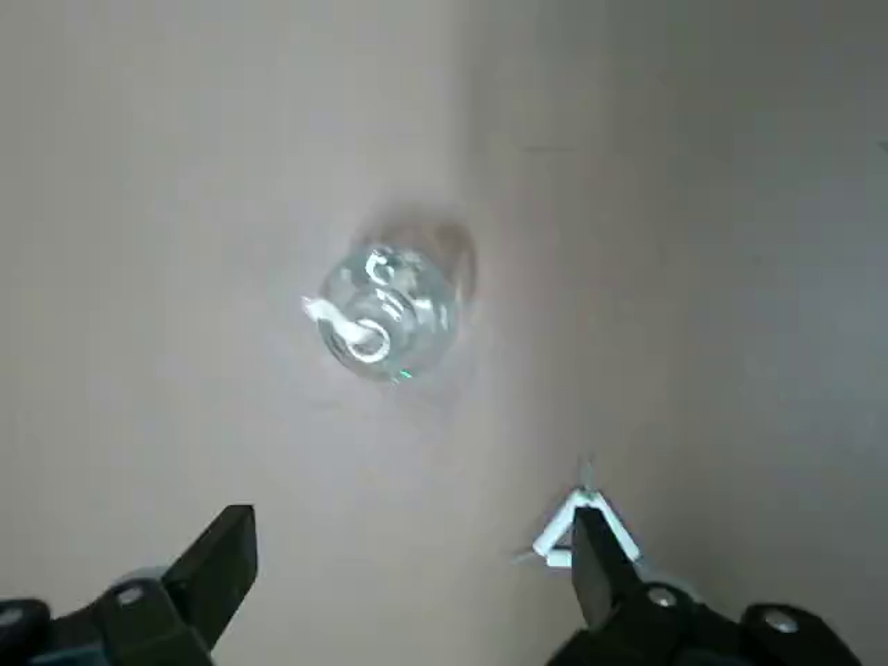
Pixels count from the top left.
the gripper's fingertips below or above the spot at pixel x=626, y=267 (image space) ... below
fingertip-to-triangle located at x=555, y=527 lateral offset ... right by 82 mm
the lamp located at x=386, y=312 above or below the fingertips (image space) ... above
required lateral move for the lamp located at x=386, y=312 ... left
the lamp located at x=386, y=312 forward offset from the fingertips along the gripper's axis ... 131 mm
